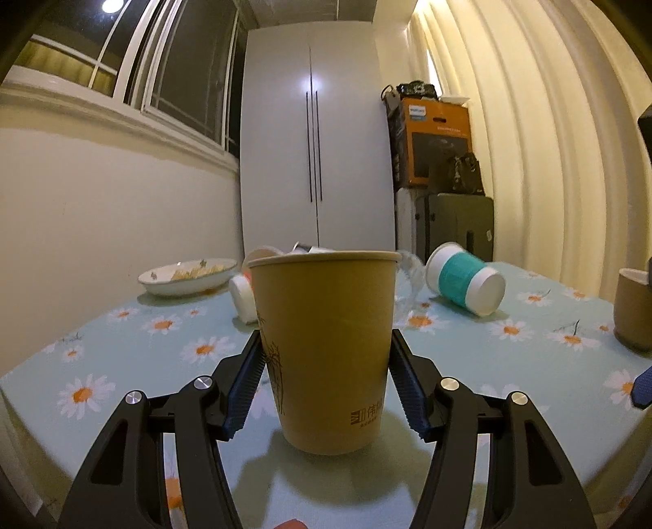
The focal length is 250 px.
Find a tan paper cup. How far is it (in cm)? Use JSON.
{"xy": [324, 307], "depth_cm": 8.4}
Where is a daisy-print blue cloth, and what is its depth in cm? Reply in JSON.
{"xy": [132, 346], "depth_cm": 20.5}
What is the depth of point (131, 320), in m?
0.273
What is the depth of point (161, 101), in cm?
70.2
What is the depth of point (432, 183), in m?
1.168
